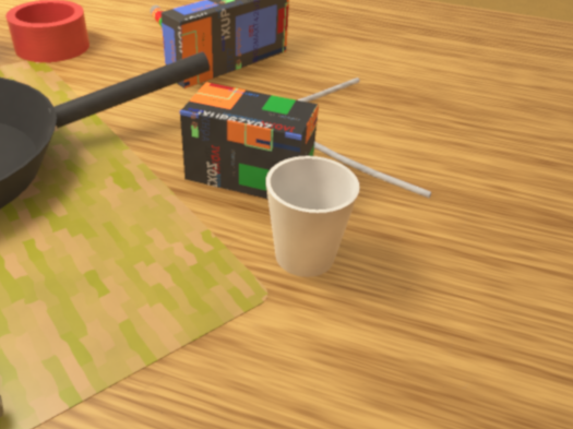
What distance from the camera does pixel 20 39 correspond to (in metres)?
0.720

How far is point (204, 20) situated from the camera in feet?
2.199

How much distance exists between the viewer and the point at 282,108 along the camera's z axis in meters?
0.520

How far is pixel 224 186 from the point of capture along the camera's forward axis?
54.8 cm

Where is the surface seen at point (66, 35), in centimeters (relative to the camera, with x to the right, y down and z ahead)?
(-28.7, -23.3, 72.6)

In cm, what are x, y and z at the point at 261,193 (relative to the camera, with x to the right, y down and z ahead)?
(-2.4, -2.0, 54.0)

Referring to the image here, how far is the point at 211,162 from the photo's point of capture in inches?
21.04

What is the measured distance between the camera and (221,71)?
730 millimetres

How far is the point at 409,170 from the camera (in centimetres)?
59.2

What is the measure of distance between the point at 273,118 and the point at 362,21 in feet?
1.557

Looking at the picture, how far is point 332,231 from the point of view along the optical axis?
431 mm

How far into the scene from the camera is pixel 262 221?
0.518 metres

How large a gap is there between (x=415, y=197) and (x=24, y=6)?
584 millimetres

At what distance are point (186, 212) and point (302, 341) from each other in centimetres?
17.5

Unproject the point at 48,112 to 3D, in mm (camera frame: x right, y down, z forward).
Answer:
(-241, -103, 565)
